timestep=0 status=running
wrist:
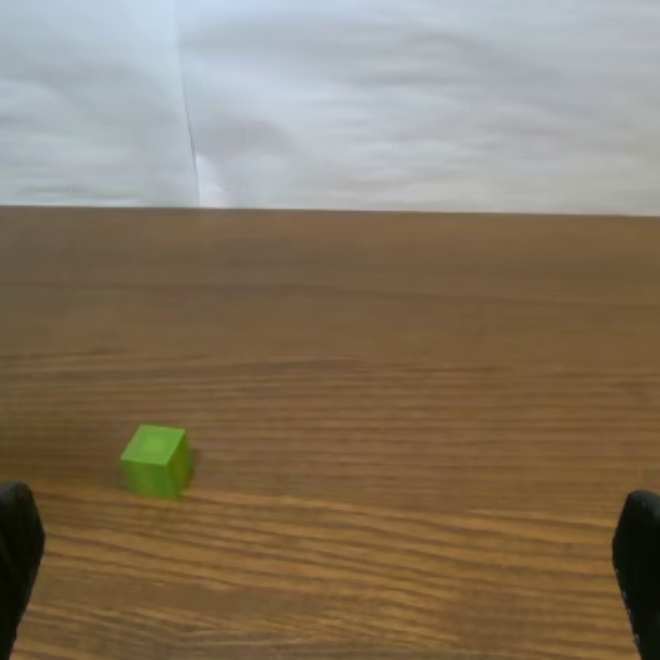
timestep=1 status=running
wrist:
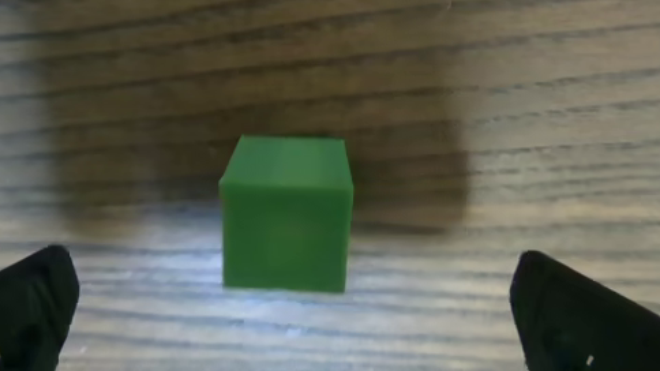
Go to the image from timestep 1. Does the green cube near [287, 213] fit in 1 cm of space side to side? nope
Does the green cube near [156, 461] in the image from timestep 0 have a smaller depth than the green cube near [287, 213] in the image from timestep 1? nope
